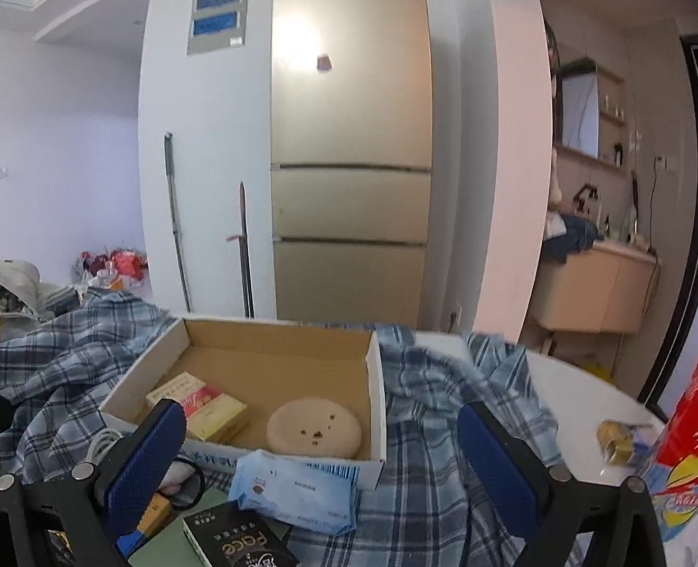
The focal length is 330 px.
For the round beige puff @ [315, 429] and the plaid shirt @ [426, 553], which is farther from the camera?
the round beige puff
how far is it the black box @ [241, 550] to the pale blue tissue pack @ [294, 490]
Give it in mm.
~54 mm
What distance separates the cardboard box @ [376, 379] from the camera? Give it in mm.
~295 mm
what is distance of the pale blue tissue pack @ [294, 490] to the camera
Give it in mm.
~172 mm
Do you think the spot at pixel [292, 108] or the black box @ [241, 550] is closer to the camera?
the black box @ [241, 550]
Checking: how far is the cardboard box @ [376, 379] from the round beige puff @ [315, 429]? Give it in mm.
~76 mm
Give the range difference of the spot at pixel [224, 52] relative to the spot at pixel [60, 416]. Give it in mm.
~1041 mm
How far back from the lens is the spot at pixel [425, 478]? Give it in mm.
~221 mm
